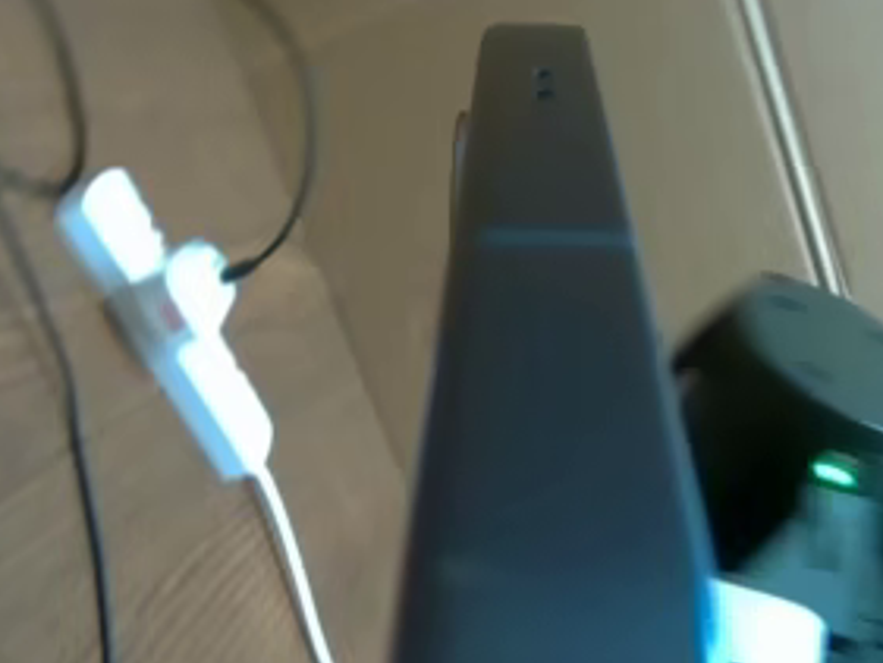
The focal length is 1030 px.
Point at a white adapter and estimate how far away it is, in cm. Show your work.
Position in the image: (164, 287)
Edges: (94, 176), (272, 442)
Size in the image = sqrt((272 - 94)^2 + (442 - 176)^2) = 320 px
Physical size: about 20.2 cm
Distance from the camera = focal length * physical size / size in the image = 1030 * 20.2 / 320 = 65.0 cm
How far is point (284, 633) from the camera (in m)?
0.688
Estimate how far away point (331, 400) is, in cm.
90.2
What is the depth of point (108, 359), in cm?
58.9
